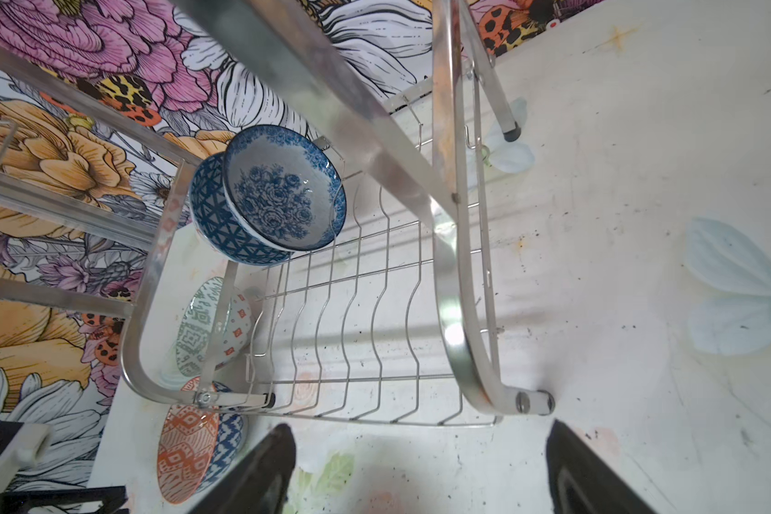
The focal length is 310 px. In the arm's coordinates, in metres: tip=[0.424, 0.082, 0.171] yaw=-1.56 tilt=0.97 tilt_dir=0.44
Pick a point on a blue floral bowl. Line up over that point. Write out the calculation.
Blue floral bowl: at (282, 182)
Spot straight below the gripper: (531, 415)
Gap right in the image: about -0.210 m
Gap up in the image: about 0.211 m
Image right, in the arm's axes = (cos(yaw), sin(yaw)) = (cos(-1.56), sin(-1.56)) = (0.011, -1.000)
Image up, in the arm's axes = (-sin(yaw), cos(yaw)) = (1.000, 0.011)
Move = gap right * image right + gap up * image up = -0.210 * (0.011, -1.000) + 0.211 * (1.000, 0.011) = (0.209, 0.212) m
Goal = tip + move = (0.424, 0.082) + (0.209, 0.212) = (0.633, 0.294) m
Length of the move = sqrt(0.209^2 + 0.212^2) = 0.298 m
Lined up before the move (within 0.02 m)? 0.298 >= 0.02, so no
